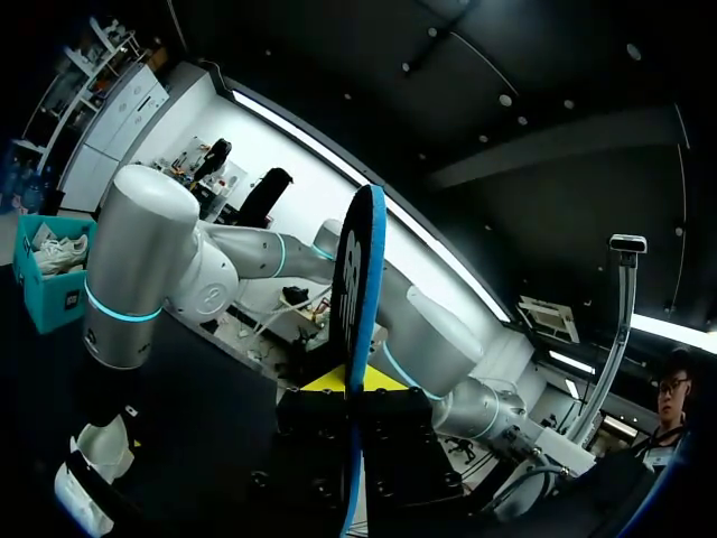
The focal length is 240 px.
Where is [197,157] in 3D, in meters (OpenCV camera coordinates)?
(-2.271, -1.683, 2.521)

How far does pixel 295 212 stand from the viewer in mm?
2998

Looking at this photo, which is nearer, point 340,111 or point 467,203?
point 340,111

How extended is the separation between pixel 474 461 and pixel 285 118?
5.723 m

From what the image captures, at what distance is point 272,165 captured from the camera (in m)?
2.869

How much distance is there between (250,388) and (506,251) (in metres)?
4.064

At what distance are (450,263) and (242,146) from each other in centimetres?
360.1

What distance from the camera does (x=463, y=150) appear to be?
2103mm

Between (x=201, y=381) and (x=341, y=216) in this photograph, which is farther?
(x=341, y=216)

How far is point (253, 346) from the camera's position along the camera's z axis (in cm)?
265.5

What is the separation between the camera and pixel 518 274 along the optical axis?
143.70 inches

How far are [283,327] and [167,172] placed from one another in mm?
2833

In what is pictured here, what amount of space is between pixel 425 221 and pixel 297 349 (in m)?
2.354

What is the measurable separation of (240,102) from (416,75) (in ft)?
7.953

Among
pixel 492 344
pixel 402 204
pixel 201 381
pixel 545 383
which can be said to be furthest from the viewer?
pixel 545 383

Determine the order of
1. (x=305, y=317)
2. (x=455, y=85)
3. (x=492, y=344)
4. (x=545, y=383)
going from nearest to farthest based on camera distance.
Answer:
(x=455, y=85)
(x=305, y=317)
(x=492, y=344)
(x=545, y=383)

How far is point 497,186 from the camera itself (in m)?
2.403

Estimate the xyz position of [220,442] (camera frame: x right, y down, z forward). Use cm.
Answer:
(-33.9, 41.6, 40.5)

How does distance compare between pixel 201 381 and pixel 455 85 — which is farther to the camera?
pixel 455 85

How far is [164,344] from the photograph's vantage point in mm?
556

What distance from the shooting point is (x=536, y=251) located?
2.781 metres

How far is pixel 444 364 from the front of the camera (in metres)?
0.268

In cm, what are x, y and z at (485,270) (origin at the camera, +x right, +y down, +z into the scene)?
(214.1, -7.1, 351.1)
